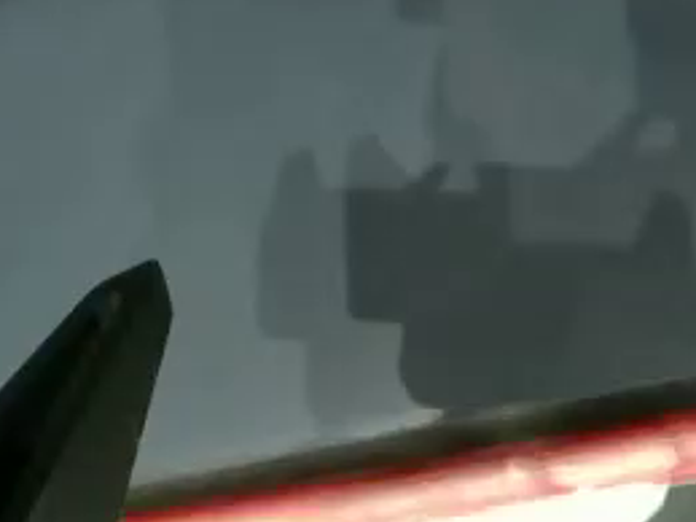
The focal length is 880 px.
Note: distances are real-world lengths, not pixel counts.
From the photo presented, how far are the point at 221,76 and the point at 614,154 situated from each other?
9.5 centimetres

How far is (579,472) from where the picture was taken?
0.629 feet

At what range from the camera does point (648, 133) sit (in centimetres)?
19.4

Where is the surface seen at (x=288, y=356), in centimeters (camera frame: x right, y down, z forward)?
(-1.3, 2.3, 21.2)

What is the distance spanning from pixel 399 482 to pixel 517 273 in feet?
0.184

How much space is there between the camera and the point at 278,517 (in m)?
0.210

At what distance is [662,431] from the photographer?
0.190m

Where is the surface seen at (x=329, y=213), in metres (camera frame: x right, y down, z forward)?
(-0.003, -0.010, 0.212)

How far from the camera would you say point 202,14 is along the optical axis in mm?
225

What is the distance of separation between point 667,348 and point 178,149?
12.5 cm

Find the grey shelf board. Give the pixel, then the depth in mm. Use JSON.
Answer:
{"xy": [396, 82], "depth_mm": 210}

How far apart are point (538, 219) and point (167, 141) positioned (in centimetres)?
9.2

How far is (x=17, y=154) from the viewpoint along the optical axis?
236mm

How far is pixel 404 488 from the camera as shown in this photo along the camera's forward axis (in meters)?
0.203

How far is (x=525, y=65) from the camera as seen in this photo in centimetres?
20.3
